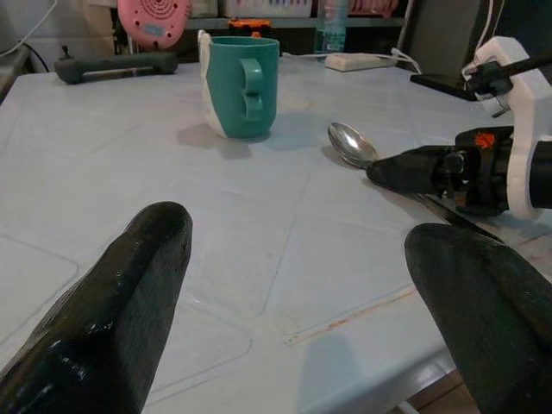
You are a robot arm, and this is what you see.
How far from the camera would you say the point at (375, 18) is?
92.0cm
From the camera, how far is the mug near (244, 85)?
32.8cm
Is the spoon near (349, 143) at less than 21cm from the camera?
no
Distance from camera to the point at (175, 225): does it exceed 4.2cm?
yes
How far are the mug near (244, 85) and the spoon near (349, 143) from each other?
11.4cm
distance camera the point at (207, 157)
34.6cm
